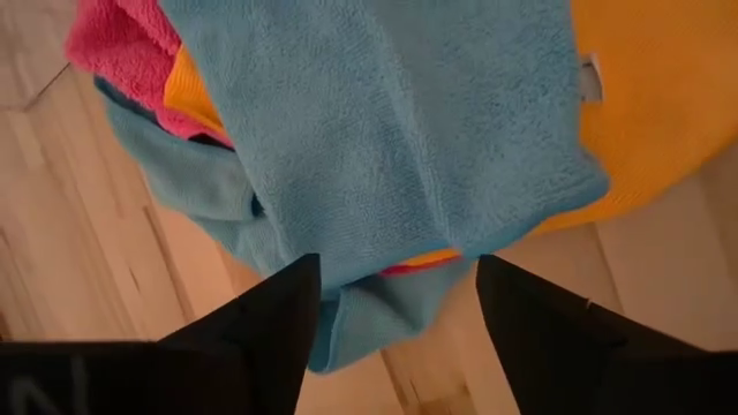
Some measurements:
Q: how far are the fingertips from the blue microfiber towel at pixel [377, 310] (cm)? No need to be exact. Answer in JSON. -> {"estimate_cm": 9}
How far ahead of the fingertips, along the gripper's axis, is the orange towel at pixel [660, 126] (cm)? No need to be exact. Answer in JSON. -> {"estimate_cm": 6}
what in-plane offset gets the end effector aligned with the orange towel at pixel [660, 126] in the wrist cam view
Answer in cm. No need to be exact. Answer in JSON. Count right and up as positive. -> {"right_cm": 11, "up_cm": 4}
